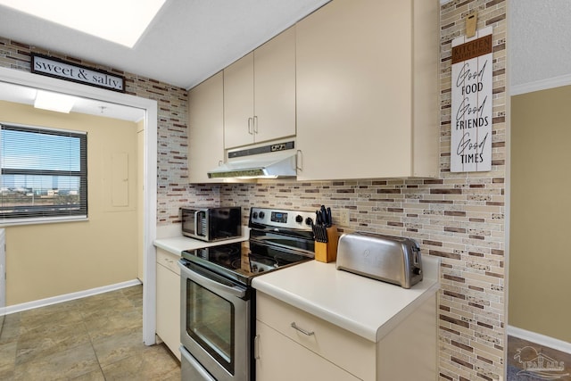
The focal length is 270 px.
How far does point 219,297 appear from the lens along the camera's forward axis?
149cm

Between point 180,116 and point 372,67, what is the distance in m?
1.93

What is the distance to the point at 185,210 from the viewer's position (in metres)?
2.41

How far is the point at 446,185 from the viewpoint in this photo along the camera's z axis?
1.27 m

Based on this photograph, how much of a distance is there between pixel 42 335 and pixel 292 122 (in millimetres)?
3003

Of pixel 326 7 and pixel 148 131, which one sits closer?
pixel 326 7

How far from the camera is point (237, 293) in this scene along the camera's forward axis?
133 centimetres

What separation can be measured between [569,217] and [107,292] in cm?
498

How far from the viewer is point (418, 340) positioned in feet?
3.73

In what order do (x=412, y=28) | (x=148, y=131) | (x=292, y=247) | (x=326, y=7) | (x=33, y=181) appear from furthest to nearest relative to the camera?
(x=33, y=181) > (x=148, y=131) > (x=292, y=247) > (x=326, y=7) > (x=412, y=28)

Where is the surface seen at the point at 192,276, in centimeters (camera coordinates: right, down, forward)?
(-59, 54, 169)

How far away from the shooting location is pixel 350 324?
0.91m

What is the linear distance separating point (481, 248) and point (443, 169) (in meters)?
0.38

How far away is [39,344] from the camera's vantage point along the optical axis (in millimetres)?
2342

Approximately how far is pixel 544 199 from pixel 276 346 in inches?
107

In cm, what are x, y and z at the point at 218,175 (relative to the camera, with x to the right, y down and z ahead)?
(-48, -11, 194)

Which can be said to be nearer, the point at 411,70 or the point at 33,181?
the point at 411,70

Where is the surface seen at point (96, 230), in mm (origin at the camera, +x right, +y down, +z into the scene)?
(-2411, 513, 3445)

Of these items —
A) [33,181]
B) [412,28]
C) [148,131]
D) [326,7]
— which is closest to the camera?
[412,28]

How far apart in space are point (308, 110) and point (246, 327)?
3.73 feet

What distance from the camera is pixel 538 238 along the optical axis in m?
2.44

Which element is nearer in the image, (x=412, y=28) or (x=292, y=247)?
(x=412, y=28)

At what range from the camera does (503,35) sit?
1.11 m
